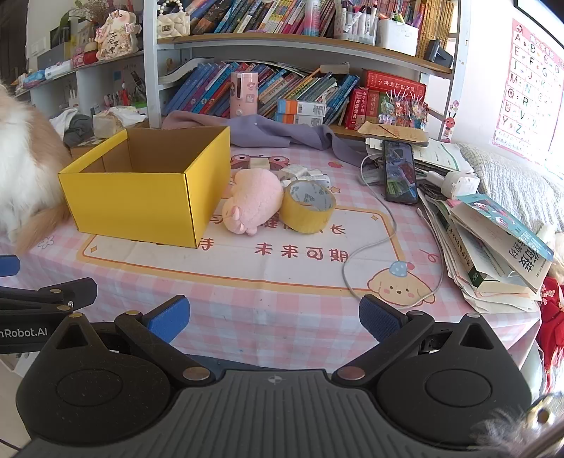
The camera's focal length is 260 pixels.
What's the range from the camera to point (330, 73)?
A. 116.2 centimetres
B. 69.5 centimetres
B

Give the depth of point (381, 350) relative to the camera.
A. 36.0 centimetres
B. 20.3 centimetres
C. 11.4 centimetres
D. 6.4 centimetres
D

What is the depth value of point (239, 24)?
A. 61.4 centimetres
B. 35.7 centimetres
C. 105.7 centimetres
A

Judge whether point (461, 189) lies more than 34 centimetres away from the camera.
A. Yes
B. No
A

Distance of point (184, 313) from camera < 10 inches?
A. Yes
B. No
A

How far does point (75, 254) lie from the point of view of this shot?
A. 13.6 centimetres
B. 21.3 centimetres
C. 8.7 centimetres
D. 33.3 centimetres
D

